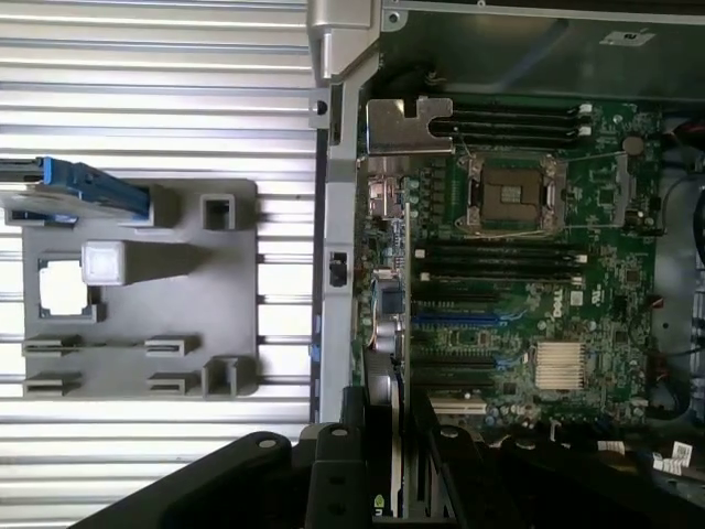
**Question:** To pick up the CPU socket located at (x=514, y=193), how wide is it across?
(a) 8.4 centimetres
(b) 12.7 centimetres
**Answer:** a

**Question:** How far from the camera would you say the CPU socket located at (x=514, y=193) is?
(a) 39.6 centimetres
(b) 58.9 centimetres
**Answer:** a

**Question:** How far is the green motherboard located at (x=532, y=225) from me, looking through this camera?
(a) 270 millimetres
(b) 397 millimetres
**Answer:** b

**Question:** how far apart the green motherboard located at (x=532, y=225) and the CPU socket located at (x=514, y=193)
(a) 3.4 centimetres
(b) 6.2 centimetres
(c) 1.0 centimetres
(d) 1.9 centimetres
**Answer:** a

